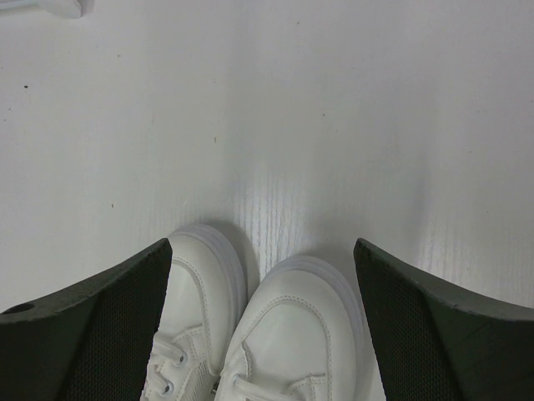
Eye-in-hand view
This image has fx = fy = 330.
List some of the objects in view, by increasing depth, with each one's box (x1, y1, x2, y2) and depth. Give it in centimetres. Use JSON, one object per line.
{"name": "white shoe", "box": [215, 256, 363, 401], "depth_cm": 19.2}
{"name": "white shoe", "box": [141, 225, 246, 401], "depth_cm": 21.6}

